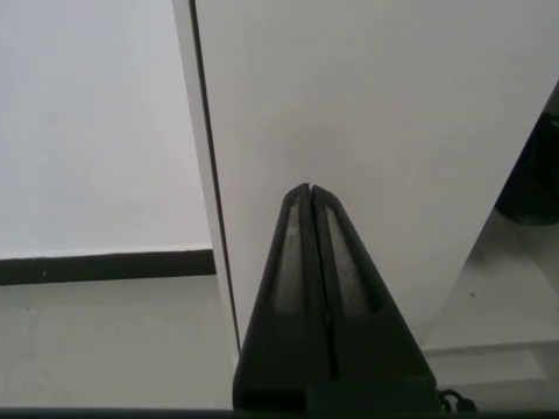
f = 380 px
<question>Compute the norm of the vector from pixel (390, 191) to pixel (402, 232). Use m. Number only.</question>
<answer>0.054</answer>
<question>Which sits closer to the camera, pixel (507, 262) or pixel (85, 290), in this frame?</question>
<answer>pixel (507, 262)</answer>
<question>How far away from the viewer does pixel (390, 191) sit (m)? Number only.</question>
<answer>0.317</answer>
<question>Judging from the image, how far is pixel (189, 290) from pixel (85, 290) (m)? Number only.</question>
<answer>0.208</answer>
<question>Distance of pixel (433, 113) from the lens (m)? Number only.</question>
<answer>0.272</answer>
